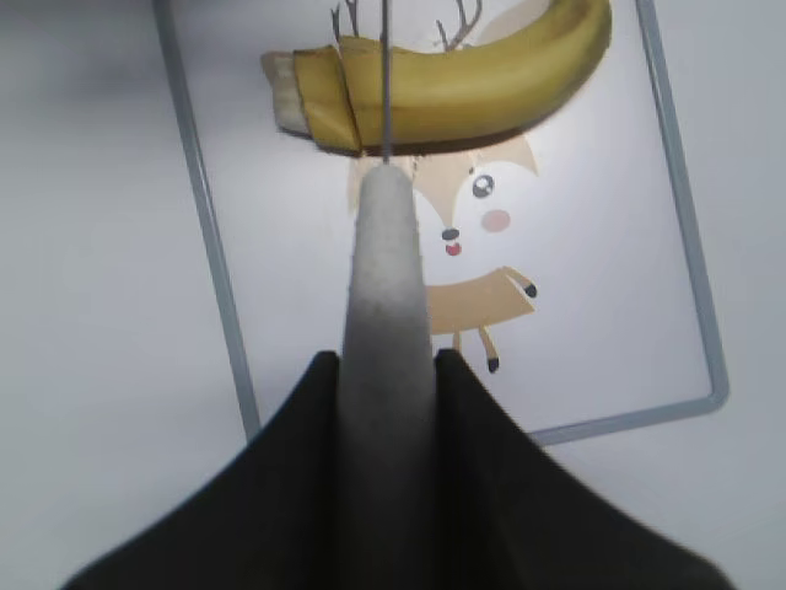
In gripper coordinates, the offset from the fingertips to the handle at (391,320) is 0.000 m to the right, 0.020 m up and 0.004 m back.
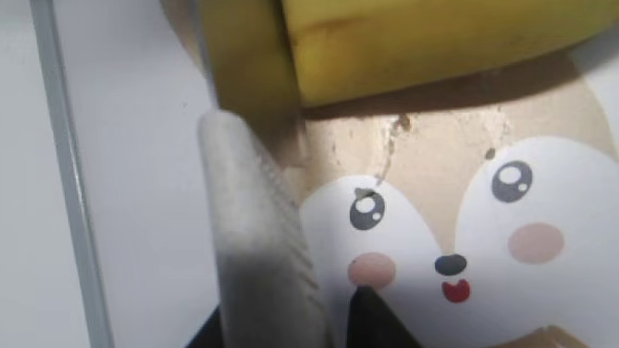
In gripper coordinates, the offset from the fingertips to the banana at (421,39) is 0.026 m to the right, 0.064 m up and 0.017 m forward.
